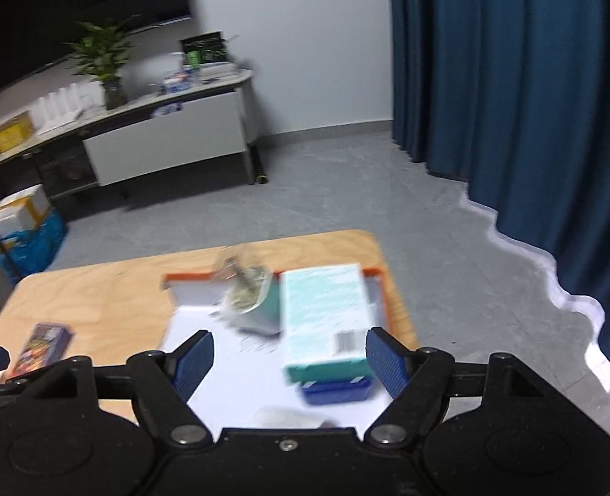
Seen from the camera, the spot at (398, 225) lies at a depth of 1.1 m.
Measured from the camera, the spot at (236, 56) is 1.4 m away.
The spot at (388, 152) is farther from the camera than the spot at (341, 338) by 1.3 m.
